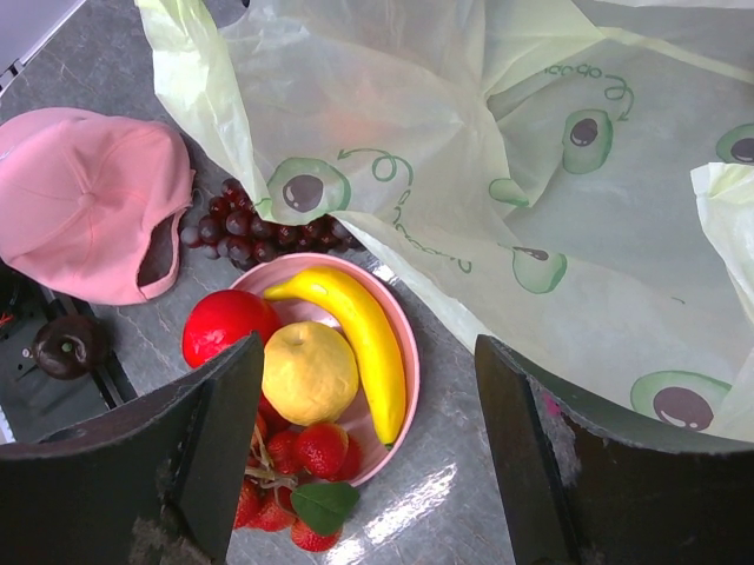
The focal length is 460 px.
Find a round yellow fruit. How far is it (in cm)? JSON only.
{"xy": [309, 372], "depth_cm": 32.8}
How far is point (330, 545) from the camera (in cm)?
34.8
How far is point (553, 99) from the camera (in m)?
0.375
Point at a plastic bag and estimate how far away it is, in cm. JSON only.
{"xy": [471, 141], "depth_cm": 27.6}
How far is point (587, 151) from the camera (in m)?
0.363
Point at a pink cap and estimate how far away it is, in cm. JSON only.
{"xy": [88, 200], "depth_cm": 42.0}
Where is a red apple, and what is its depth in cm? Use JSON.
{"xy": [224, 326], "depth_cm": 35.2}
